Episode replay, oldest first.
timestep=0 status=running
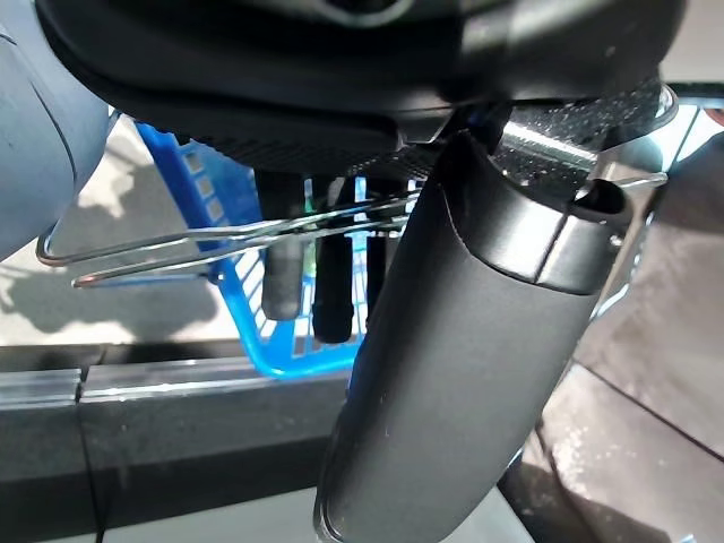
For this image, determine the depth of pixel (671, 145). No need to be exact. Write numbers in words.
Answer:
Seventy-nine centimetres.
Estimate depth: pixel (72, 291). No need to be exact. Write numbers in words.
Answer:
Sixty-one centimetres.
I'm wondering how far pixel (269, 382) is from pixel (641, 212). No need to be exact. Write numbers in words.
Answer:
Eighty-eight centimetres.
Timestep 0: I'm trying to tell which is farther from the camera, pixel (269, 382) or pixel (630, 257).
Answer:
Pixel (630, 257).
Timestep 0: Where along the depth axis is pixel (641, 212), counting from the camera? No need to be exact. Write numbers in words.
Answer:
Eighty-four centimetres.
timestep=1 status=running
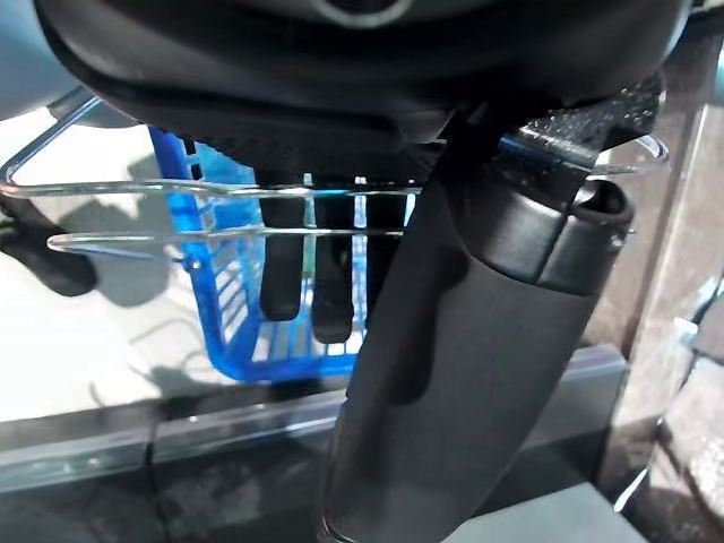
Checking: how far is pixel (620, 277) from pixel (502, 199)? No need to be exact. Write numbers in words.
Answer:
Ninety-one centimetres.
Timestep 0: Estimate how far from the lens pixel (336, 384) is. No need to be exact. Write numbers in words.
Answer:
Seventy-one centimetres.
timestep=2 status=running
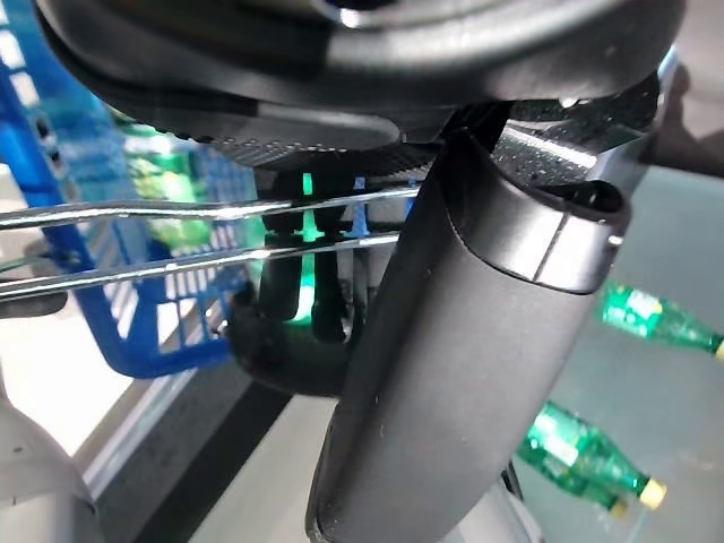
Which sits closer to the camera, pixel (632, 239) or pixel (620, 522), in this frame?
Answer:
Pixel (620, 522).
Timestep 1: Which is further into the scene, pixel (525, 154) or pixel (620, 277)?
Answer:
Pixel (620, 277).
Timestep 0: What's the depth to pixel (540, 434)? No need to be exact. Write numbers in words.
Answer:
Ninety-seven centimetres.
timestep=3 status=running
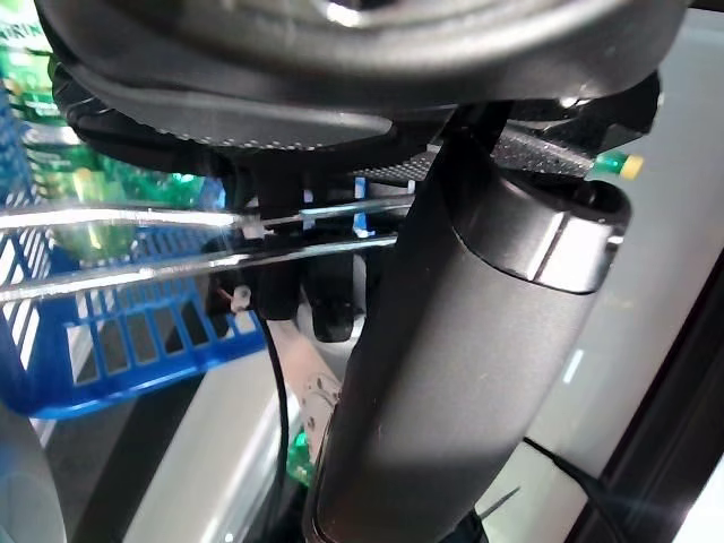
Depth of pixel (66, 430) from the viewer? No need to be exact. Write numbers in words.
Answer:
Seventy-three centimetres.
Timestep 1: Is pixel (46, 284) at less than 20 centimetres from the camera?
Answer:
No.
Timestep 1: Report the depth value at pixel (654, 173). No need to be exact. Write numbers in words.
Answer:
Seventy-one centimetres.
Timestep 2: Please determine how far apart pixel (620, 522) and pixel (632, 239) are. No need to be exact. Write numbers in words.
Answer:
Fifty-two centimetres.
